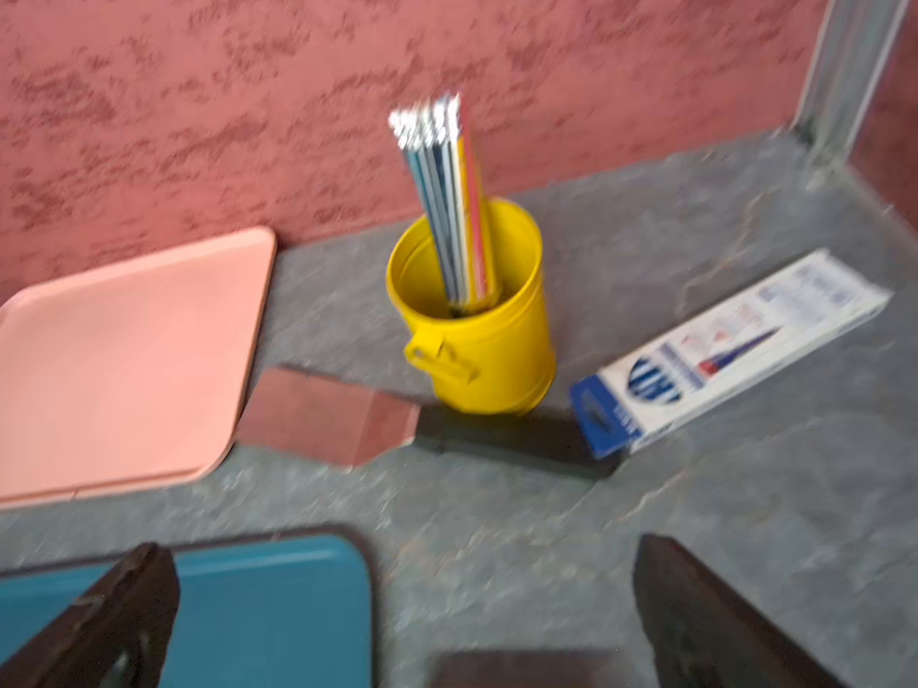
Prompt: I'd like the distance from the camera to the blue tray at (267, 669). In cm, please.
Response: 29.0 cm.

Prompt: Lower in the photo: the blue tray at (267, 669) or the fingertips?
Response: The blue tray at (267, 669).

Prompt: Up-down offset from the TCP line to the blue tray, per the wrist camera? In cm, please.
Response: 22.9 cm down.

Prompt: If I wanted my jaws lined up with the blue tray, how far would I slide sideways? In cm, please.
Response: 7.8 cm to the left.

